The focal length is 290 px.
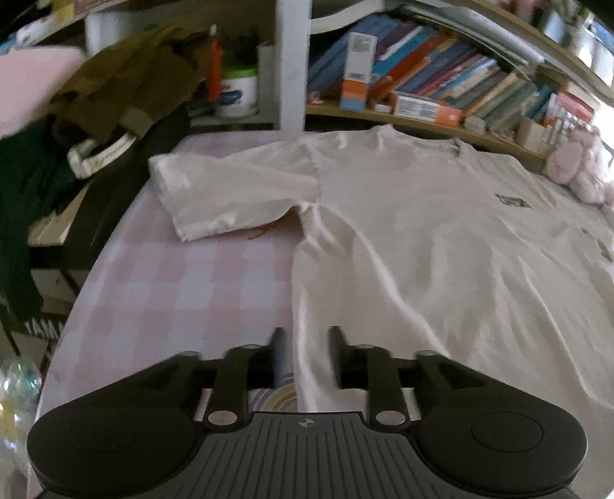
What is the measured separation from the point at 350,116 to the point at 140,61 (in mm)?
359

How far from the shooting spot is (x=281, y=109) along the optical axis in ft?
1.42

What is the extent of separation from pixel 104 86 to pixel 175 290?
0.28m

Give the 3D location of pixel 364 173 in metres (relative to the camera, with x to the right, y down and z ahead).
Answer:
(0.075, -0.119, 0.359)

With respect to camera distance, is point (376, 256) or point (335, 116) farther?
point (335, 116)

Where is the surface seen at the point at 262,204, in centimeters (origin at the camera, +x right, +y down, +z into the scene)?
(-4.3, -5.7, 26.7)

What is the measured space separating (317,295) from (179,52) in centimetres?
40.0

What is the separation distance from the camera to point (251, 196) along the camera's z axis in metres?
0.30

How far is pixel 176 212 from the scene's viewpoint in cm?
27.1

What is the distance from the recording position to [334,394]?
0.553 ft

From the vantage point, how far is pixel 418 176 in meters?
0.37

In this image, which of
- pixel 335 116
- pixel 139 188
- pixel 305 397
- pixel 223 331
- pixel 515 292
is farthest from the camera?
pixel 335 116

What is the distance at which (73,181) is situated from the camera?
0.27m

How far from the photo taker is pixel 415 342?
0.629 ft

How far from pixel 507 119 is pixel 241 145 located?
611 mm

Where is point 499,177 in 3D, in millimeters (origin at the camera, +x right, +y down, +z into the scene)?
(349, -159, 419)

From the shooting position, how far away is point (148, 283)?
0.715 ft

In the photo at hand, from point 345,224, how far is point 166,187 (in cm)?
20.9

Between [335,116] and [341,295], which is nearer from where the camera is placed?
[341,295]

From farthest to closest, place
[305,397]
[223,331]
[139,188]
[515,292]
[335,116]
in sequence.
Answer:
[335,116], [139,188], [515,292], [223,331], [305,397]

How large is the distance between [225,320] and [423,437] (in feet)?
0.57

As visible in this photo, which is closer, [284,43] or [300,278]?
[300,278]

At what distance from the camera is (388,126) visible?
0.45 meters
